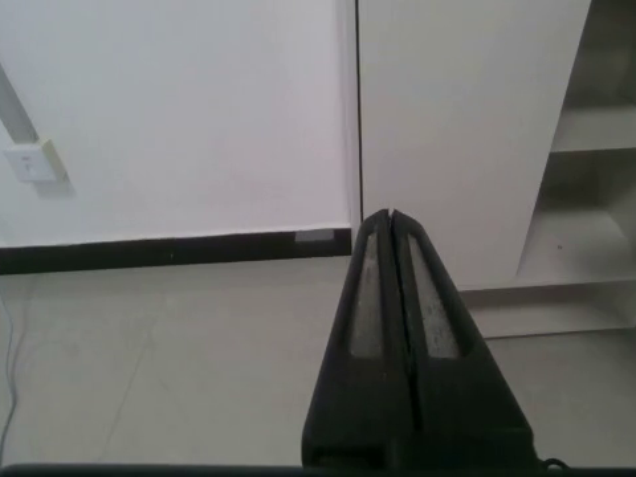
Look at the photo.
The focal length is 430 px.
(1) So how far away from us is the cabinet near x=463, y=133 in this picture? [centimeters]
Solution: About 51.3 centimetres
(2) What depth would a depth sensor at the camera report for pixel x=619, y=164? [centimeters]
Solution: About 71.7 centimetres
(3) what is distance of pixel x=449, y=117 to the camera
[centimeters]
Solution: About 50.2 centimetres
(4) From the camera, how far is pixel x=562, y=252? [centimeters]
Solution: About 70.4 centimetres
(5) Find how much deeper pixel x=530, y=345 is than pixel x=400, y=191 in this image. [centimeters]
Solution: About 18.7 centimetres
(6) How much distance separates the camera from pixel x=198, y=350? [centimeters]
Solution: About 78.8 centimetres
